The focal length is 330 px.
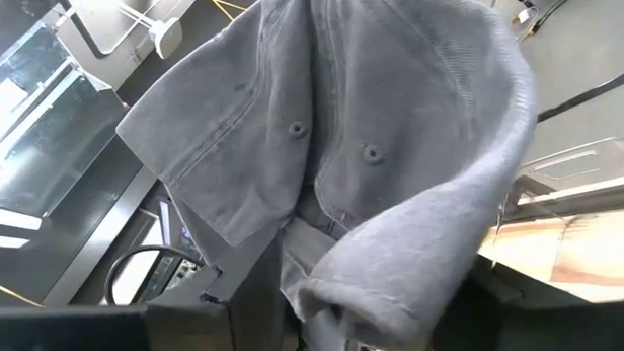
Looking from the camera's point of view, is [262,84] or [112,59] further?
[112,59]

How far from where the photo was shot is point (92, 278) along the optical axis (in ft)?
9.45

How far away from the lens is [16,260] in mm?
2672

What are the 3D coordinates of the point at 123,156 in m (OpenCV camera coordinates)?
(-1.788, -0.178, 3.109)

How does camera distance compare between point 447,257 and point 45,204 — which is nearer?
point 447,257

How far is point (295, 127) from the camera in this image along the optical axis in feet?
0.55

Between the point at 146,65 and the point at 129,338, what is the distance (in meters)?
3.55

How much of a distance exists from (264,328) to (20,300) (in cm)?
355.2

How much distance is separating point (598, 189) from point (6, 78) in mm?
3000

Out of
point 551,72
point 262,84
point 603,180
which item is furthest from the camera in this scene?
point 551,72

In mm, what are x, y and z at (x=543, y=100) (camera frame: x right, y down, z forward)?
(1477, -476, 2060)

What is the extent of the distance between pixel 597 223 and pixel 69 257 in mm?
3486

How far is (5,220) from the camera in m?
1.70

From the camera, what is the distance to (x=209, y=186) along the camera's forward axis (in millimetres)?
185

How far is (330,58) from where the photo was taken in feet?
0.50

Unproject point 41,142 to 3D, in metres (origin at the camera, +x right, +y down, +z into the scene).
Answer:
(-2.079, -0.253, 2.516)

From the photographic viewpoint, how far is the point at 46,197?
2.71 m

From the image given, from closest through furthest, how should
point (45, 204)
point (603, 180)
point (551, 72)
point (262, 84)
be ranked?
point (262, 84)
point (603, 180)
point (551, 72)
point (45, 204)

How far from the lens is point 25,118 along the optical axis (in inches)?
92.87

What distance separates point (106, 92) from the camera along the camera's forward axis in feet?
9.44

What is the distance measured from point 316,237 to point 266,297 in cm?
9.4

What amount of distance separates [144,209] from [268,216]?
337.2cm

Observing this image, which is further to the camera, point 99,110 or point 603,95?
point 99,110
